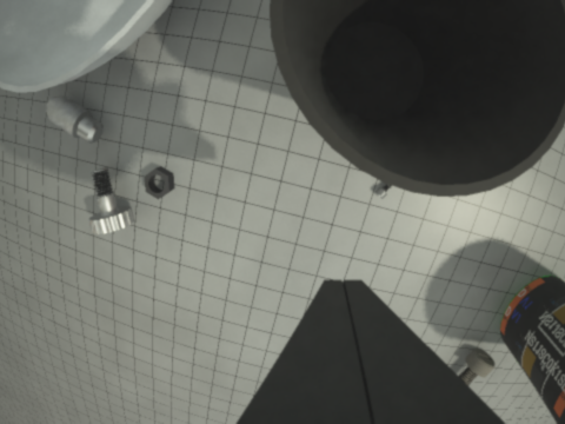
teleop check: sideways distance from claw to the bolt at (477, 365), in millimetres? 114 mm to the right
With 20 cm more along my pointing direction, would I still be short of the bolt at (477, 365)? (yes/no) No
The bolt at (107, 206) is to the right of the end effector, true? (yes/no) No
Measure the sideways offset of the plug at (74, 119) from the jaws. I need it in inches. 6 in to the left
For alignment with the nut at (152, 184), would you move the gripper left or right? Left
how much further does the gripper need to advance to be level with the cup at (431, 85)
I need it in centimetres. 8 cm
